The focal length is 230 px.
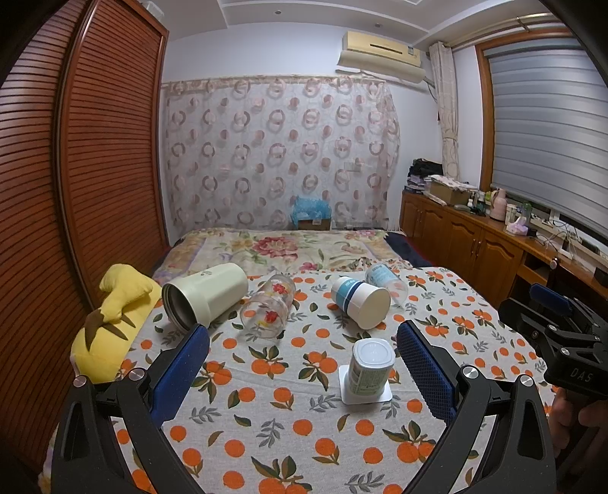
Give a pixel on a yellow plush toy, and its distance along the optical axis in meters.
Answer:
(110, 323), 0.404 meters

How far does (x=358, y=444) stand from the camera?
0.594 feet

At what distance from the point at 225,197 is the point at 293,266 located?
1340mm

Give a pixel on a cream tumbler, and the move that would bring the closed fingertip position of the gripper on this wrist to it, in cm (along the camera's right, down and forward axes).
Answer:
(205, 294), offset (-14.0, 1.7, 17.9)

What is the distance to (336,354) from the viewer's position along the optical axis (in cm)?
30.5

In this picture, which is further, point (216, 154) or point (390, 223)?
point (390, 223)

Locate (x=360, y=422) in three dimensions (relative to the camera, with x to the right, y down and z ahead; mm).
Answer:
(62, 181, 206)

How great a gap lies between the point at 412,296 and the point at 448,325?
0.101 m

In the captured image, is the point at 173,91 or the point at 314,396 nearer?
the point at 314,396

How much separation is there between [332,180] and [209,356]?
6.937 feet

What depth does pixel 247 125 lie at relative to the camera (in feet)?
6.086

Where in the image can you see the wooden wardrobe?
(76, 171)

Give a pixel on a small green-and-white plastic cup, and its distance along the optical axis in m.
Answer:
(370, 366), 0.213 m

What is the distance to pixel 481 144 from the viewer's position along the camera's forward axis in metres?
1.432

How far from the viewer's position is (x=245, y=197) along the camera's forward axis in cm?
212.5

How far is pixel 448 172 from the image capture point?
182.3 centimetres

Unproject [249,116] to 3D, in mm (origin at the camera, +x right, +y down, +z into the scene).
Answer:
(-495, -1303, 1823)

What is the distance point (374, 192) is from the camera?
7.206ft

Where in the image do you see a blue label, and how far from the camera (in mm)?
(385, 279), 388 mm

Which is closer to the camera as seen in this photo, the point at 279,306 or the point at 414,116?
the point at 279,306

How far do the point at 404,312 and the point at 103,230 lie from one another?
3.381 ft

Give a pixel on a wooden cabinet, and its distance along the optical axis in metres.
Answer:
(475, 243), 1.296 metres

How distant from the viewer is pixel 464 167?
1.733m
